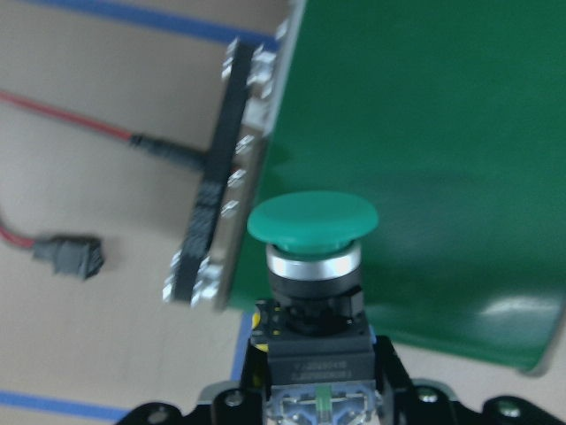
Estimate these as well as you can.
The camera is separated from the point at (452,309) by 7.2 inches.
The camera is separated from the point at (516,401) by 4.1 inches.
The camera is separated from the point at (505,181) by 6.9 inches.
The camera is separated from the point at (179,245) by 9.8 inches.
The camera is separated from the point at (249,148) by 6.8 inches.
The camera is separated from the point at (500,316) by 7.2 inches.
